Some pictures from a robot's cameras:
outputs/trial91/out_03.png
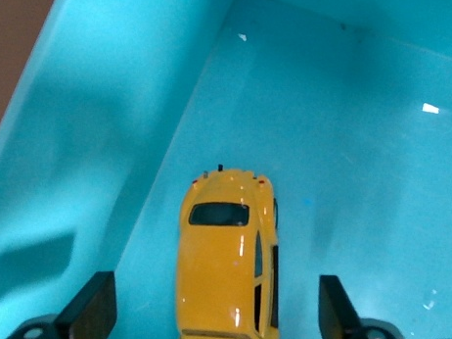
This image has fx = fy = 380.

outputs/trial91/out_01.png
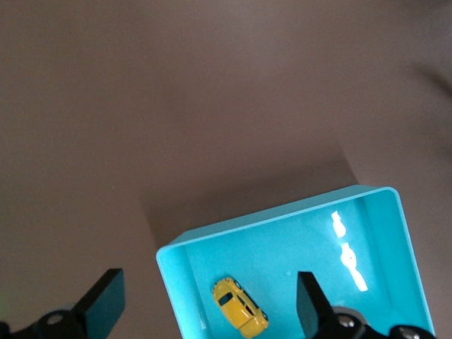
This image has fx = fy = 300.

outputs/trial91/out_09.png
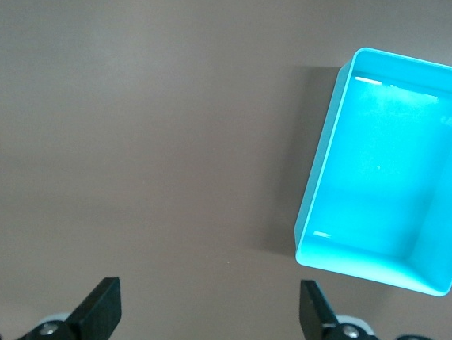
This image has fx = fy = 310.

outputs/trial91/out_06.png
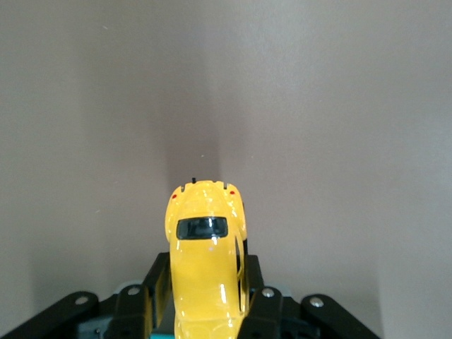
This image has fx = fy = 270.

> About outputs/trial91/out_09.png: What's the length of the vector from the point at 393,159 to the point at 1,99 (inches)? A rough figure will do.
~28 inches
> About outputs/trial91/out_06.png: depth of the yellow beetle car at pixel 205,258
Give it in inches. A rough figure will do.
~6 inches
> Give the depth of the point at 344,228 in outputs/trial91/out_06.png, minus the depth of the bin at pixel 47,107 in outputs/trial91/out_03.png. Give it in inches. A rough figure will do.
5 inches
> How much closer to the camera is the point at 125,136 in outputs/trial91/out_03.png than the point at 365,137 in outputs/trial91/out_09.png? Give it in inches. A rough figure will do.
14 inches
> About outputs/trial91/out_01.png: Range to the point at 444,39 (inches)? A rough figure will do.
~17 inches
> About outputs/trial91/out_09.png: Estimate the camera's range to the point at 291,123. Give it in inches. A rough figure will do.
~21 inches
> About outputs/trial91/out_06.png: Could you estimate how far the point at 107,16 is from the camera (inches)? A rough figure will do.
~9 inches
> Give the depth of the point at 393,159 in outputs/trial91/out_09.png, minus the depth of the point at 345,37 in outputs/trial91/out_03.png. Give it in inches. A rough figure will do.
13 inches
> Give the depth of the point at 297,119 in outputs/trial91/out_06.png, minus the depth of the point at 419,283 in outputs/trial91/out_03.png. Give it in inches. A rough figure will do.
3 inches
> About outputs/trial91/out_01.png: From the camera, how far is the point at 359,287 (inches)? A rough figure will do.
~19 inches
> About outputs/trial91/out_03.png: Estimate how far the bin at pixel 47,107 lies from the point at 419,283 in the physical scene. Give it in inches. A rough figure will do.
~7 inches
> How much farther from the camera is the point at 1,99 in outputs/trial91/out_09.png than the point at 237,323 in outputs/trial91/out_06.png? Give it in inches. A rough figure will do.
16 inches
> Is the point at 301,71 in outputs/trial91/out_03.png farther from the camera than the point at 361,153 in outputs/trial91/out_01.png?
nope
